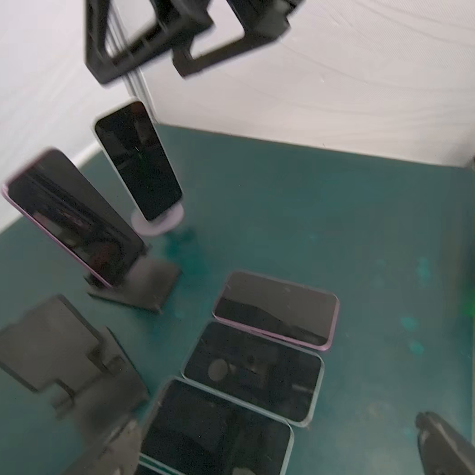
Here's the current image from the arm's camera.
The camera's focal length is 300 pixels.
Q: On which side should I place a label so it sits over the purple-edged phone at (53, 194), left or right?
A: Left
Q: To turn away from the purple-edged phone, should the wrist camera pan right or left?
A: Right
